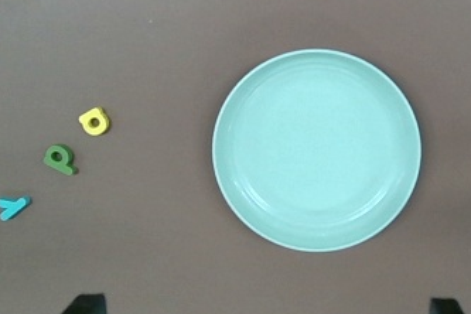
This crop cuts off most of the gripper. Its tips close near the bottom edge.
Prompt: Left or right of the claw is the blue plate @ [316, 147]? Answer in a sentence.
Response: Relative to my fingers, the blue plate @ [316, 147] is on my right.

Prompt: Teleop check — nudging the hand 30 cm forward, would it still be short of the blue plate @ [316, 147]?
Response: yes

